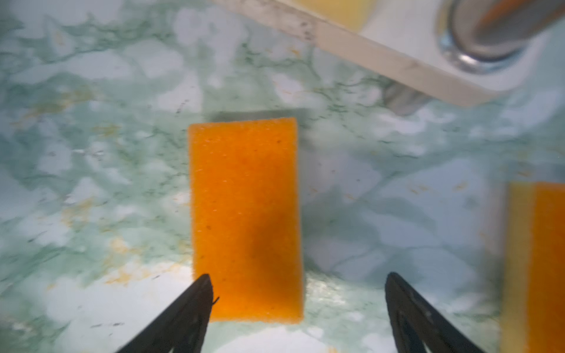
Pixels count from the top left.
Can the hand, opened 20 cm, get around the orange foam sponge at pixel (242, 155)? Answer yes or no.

Yes.

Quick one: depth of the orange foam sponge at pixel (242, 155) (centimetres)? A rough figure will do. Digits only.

12

